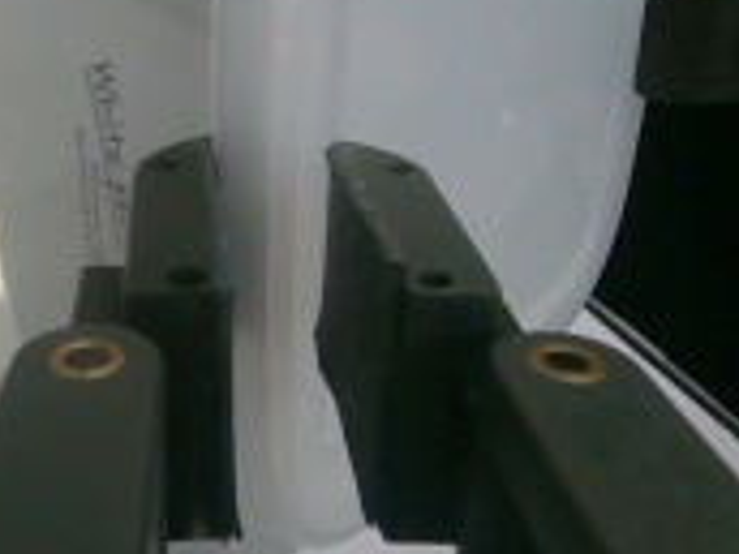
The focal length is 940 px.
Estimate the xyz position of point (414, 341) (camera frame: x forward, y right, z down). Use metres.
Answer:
(0.086, 0.004, 0.006)

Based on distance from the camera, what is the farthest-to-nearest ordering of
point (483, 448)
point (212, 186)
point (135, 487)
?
point (212, 186), point (483, 448), point (135, 487)

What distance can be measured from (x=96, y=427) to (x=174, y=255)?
1.00 inches

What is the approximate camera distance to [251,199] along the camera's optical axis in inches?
4.56

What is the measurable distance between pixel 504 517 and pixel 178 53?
3.20 inches

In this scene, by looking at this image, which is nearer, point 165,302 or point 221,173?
point 165,302

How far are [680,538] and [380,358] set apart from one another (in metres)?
0.03

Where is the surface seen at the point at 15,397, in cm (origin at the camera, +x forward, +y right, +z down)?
(6.6, -2.6, 0.9)

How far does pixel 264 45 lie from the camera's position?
0.11m

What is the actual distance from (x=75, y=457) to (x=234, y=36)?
65 millimetres

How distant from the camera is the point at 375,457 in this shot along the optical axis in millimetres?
90

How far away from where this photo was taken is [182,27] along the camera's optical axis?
12.6cm

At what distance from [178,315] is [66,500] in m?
0.03

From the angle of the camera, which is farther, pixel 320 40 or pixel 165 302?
pixel 320 40

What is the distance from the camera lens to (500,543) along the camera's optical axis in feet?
0.27

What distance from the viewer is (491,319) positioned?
8.6 cm

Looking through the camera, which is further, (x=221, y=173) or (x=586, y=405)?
(x=221, y=173)

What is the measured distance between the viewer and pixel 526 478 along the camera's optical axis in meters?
0.07

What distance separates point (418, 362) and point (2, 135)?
4.43 inches

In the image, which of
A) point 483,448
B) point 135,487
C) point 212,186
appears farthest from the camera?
point 212,186

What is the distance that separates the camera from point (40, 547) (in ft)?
0.17

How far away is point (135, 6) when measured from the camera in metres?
0.13

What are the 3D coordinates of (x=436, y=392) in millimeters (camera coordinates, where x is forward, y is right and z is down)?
(87, 6, 10)
